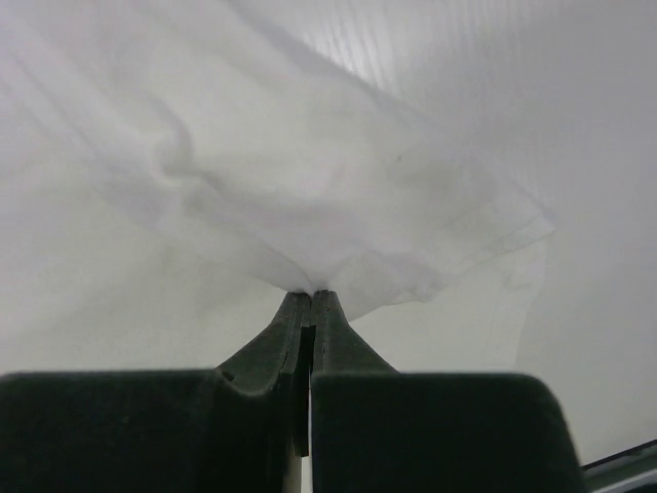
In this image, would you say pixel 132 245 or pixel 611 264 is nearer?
pixel 132 245

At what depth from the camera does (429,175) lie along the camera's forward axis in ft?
0.651

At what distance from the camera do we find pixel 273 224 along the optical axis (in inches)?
7.52

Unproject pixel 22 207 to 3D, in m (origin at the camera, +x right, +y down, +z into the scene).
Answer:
(-0.139, -0.018, 0.179)

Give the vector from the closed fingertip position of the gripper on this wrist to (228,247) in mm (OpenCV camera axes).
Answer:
(-44, -20, 46)

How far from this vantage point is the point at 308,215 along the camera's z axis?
19.1 centimetres

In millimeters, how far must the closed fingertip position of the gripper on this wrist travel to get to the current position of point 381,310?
77

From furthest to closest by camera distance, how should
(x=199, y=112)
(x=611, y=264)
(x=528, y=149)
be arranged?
(x=611, y=264) → (x=528, y=149) → (x=199, y=112)

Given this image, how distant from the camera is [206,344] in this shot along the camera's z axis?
209 mm

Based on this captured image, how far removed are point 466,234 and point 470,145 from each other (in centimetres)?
4.5

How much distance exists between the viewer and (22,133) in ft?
0.561

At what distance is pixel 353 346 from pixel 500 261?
0.156 meters

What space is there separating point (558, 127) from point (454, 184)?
62mm

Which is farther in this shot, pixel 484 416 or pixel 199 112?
pixel 199 112

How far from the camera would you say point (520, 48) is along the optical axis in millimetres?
190

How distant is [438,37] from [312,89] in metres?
0.063

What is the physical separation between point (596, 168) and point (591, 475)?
21.4 cm

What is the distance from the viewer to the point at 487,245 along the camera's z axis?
21.4cm

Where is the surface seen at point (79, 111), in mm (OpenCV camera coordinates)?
(-107, -58, 169)

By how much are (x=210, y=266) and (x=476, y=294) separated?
0.143 metres

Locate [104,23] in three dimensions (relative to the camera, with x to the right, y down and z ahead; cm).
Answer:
(-9.3, -9.2, 16.3)

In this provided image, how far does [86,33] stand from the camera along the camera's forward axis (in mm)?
163

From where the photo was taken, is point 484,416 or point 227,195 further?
point 227,195

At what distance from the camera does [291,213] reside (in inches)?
7.47

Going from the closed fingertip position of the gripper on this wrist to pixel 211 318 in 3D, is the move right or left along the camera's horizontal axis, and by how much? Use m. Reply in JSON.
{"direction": "left", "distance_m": 0.055}

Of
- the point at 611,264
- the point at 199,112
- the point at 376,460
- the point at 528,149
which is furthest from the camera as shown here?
the point at 611,264

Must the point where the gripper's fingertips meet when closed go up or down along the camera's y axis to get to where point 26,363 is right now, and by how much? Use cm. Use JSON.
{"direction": "down", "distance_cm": 3.7}
